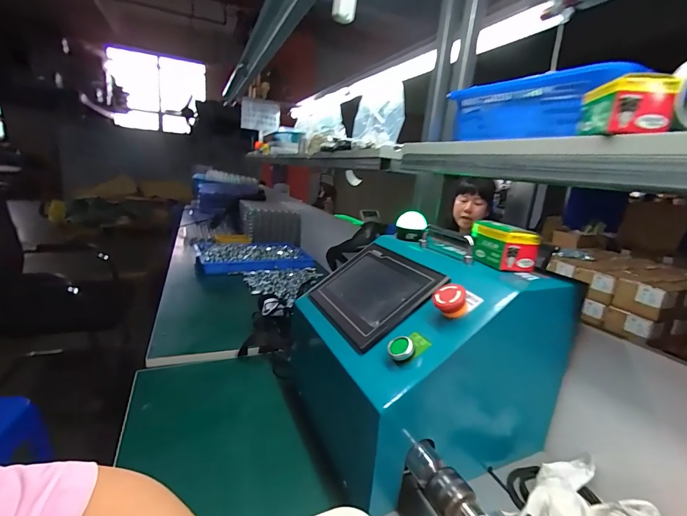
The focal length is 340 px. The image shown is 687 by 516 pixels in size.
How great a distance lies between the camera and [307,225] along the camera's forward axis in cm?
171.4

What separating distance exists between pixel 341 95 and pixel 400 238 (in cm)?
162.8

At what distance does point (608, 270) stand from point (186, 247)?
225.0cm

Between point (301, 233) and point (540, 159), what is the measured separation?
1.388 metres

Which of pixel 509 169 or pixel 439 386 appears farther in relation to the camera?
pixel 439 386

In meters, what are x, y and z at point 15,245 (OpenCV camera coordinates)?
(-1.417, -0.053, 1.466)

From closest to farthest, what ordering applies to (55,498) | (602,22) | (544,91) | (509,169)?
(55,498) < (509,169) < (544,91) < (602,22)

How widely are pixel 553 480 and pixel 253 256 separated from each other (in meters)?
1.110

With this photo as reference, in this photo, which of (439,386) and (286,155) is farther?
(286,155)

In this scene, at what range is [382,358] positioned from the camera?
0.394m

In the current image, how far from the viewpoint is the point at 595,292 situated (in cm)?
184.8

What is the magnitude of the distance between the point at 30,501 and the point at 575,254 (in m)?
2.526

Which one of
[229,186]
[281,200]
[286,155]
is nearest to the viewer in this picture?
[286,155]

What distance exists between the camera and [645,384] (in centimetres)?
41.1

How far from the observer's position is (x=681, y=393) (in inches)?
15.06

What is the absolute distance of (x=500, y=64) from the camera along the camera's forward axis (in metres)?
0.957

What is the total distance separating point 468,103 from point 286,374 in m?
0.602

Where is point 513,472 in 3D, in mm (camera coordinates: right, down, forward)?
(225, 284, 450)

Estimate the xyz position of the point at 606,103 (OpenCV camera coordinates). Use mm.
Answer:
(266, -156, 343)

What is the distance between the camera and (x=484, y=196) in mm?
1486

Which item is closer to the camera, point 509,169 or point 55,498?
point 55,498

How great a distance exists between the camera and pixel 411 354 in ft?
1.199

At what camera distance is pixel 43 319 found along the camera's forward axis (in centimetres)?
143.0
